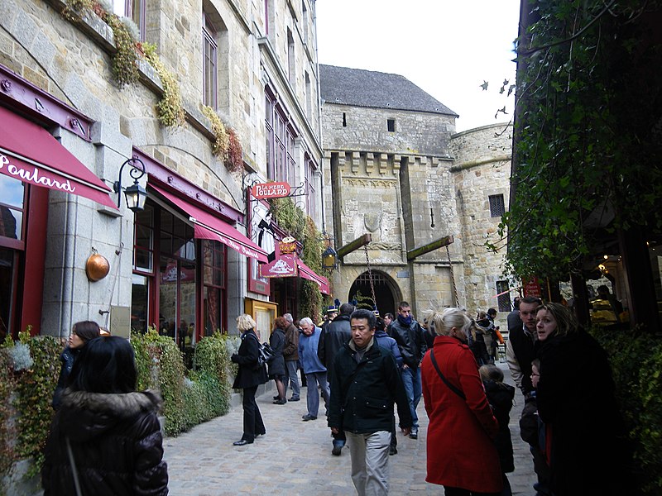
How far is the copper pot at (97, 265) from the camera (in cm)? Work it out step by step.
Edges: (96, 252), (96, 282)
Real size ≈ 30.6 cm
Size in pixels = 282 - 252 = 30 px
Focal length ≈ 520 px
Distance from the camera = focal length * real size / size in pixels = 520 * 30.6 / 30 = 530.4 cm
